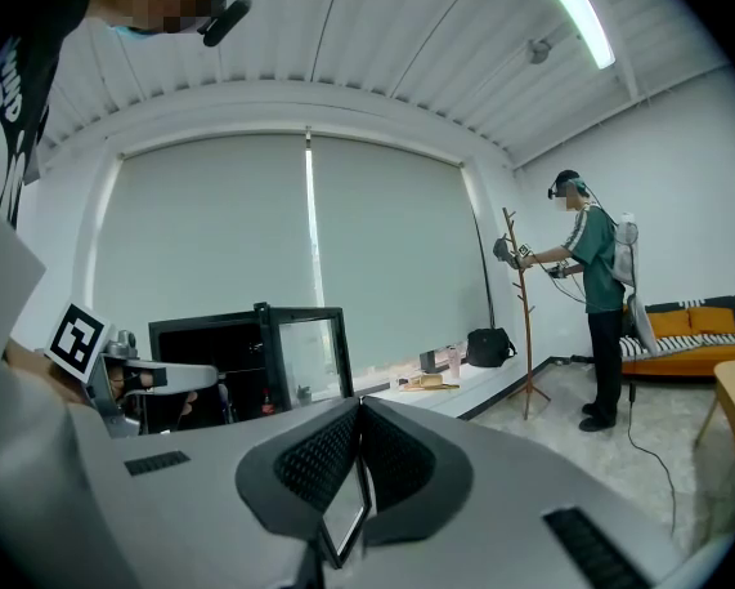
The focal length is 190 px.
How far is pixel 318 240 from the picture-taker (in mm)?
1286

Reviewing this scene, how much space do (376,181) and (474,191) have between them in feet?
4.000

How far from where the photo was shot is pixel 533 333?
178.3cm

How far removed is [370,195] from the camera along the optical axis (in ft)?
4.848

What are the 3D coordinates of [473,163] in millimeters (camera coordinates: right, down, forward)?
(1217, -1522, 1859)

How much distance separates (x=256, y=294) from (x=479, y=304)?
194.2cm

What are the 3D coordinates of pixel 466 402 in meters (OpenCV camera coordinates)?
(0.788, 0.852, 1.327)

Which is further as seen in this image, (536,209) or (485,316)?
(536,209)

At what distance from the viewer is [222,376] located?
2.064 ft

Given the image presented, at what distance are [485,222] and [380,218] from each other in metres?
1.250

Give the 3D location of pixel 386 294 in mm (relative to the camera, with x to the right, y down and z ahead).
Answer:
(142, 0, 1427)

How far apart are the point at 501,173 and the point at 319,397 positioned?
303.7 cm

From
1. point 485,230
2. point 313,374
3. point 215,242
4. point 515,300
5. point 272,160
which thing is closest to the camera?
point 313,374

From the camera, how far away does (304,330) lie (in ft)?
1.972

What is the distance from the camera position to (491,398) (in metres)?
1.442

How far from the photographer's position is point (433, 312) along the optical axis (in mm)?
1568

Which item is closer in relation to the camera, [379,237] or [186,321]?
[186,321]

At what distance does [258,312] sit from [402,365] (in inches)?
49.35

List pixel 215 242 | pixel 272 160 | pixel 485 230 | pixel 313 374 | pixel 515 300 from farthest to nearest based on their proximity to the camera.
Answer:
pixel 485 230 → pixel 515 300 → pixel 272 160 → pixel 215 242 → pixel 313 374

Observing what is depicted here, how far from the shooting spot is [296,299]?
3.940 ft

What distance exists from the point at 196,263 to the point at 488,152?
315.7cm

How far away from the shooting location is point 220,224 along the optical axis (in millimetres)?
1066

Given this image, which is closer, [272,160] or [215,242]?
[215,242]
